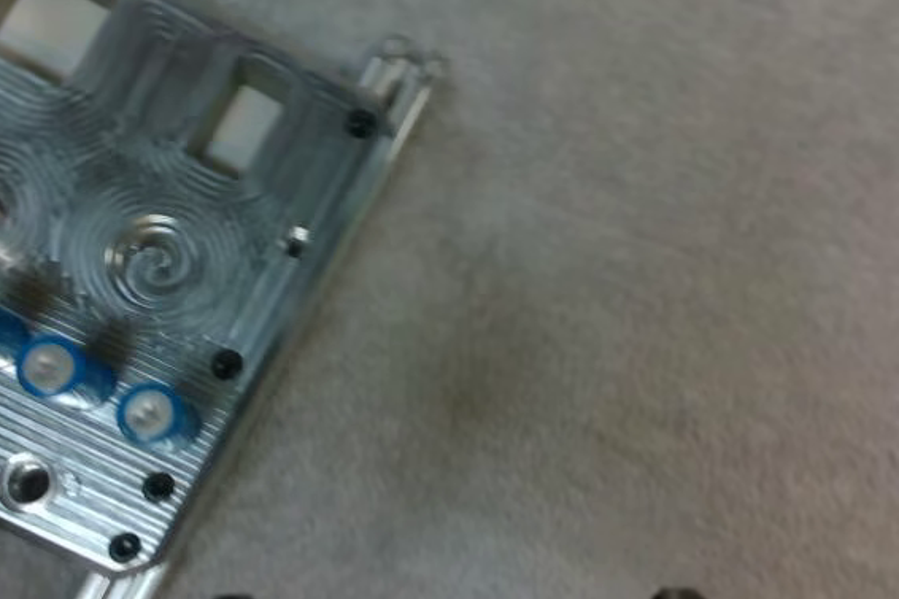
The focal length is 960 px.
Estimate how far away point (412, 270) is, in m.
0.391
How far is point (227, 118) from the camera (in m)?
0.334
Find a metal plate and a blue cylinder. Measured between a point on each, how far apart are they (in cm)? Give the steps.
Metal plate: pixel (84, 156), depth ~ 32.2 cm
Blue cylinder: pixel (57, 370), depth ~ 27.1 cm
Gap in the image plane ~ 7.2 cm
Depth gap = 32.2 - 27.1 = 5.1 cm
Straight-line distance = sqrt(gap in the image plane**2 + depth gap**2) = sqrt(7.2**2 + 5.1**2) = 8.8 cm
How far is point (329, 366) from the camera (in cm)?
38.4
